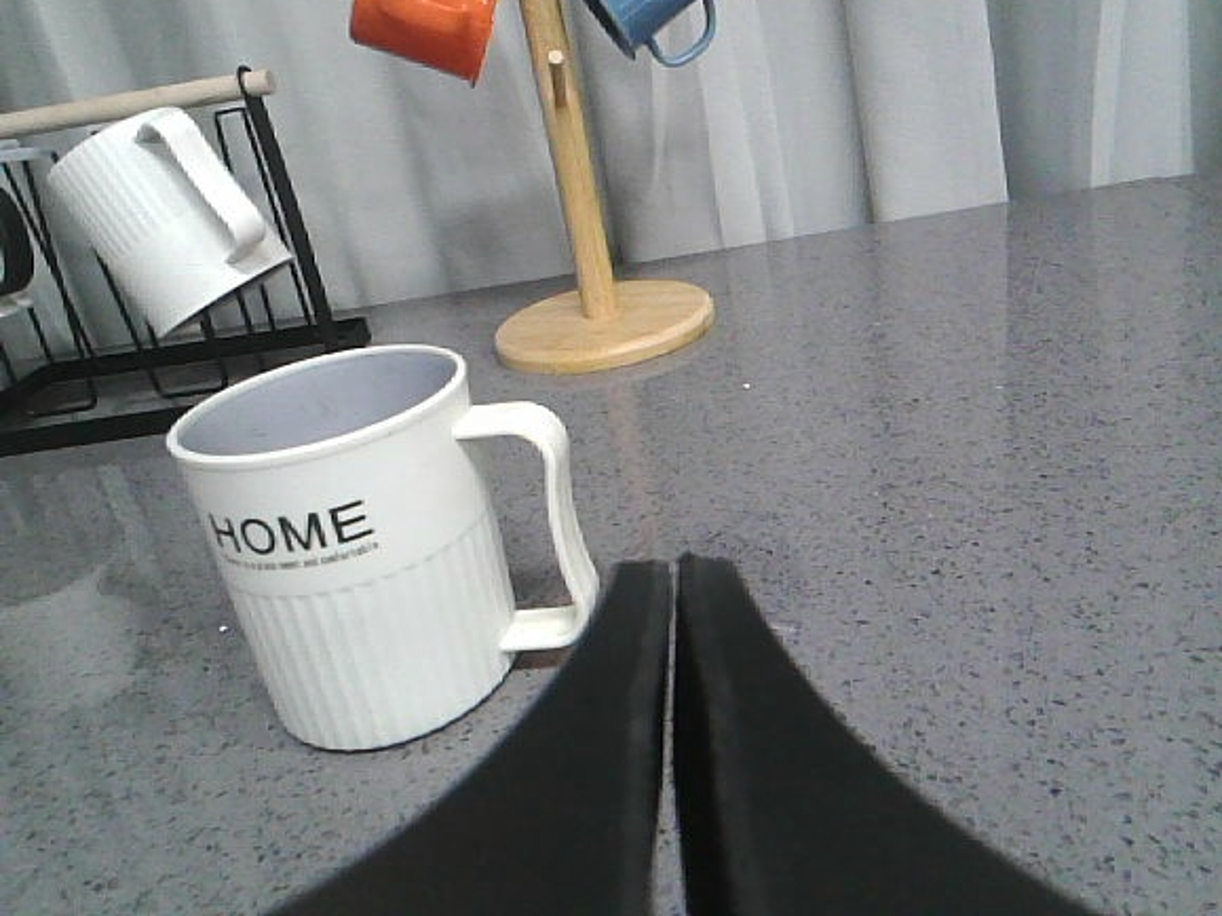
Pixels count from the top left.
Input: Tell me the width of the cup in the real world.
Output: 0.100 meters
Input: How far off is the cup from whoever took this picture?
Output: 0.274 meters
